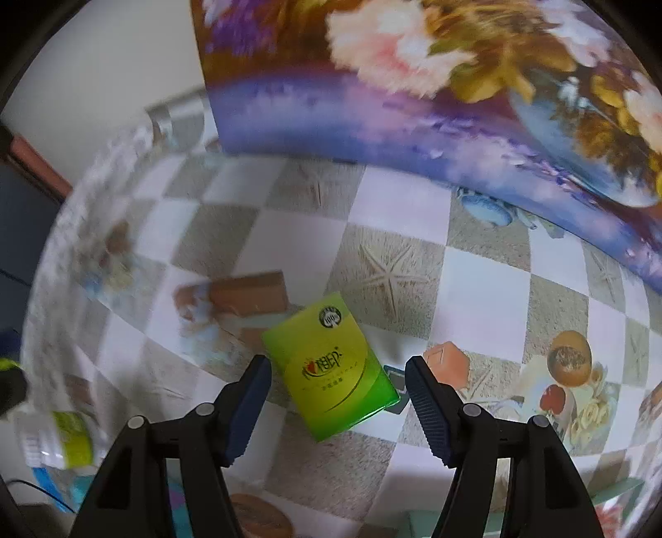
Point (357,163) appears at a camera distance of 17.9 centimetres.
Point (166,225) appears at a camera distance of 19.0 centimetres.
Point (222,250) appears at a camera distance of 17.2 centimetres.
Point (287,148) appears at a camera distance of 18.2 centimetres.
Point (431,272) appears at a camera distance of 14.7 centimetres.
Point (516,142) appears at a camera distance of 11.3 centimetres.
